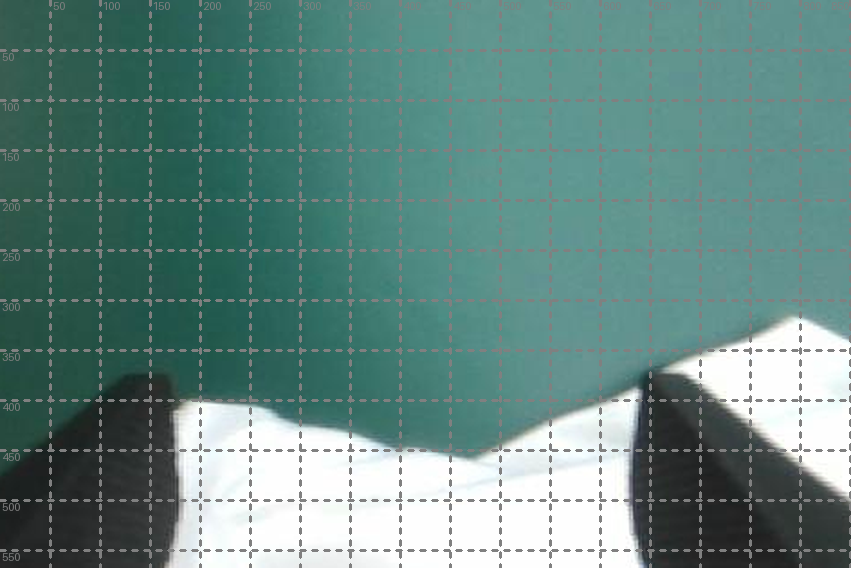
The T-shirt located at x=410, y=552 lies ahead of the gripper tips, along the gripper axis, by 3.6 inches.
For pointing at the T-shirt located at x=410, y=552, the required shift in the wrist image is down.
